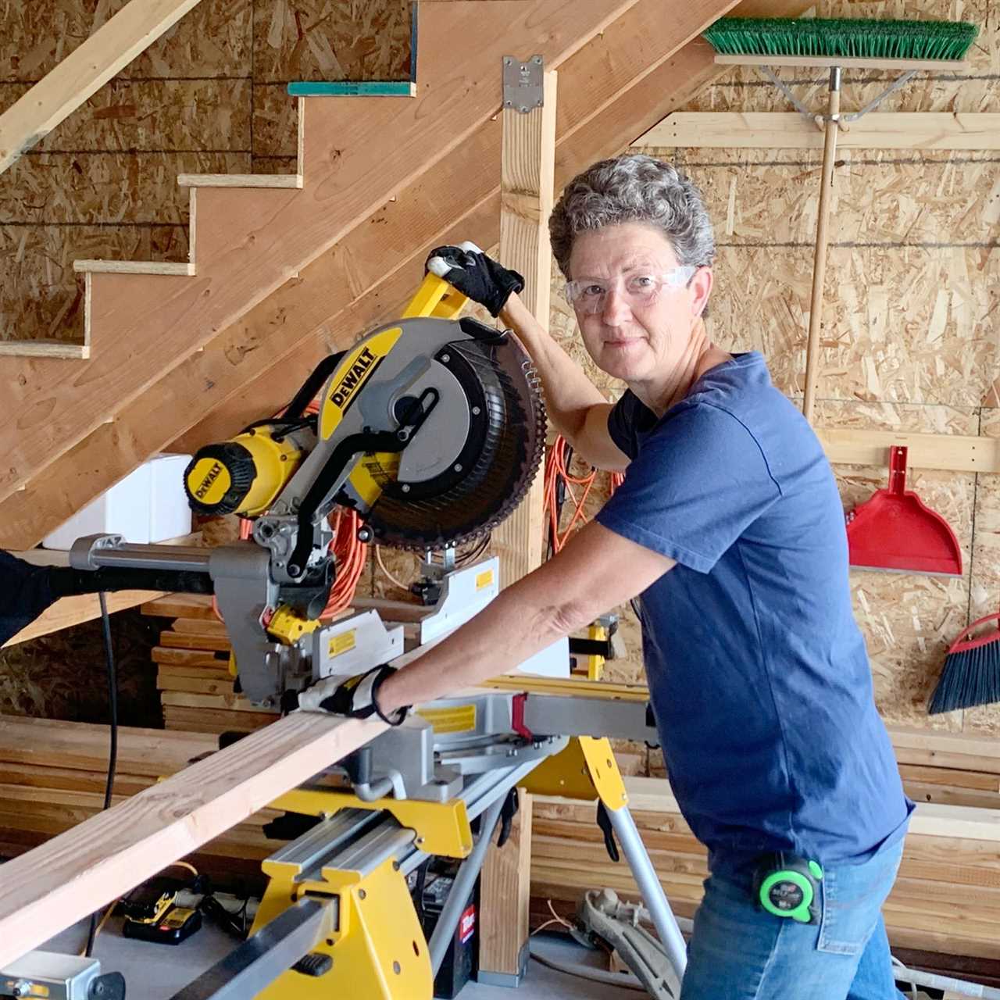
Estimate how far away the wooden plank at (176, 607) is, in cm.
427.3
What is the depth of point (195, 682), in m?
4.367
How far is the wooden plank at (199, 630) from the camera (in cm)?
428.1
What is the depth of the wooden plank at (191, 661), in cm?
432.8
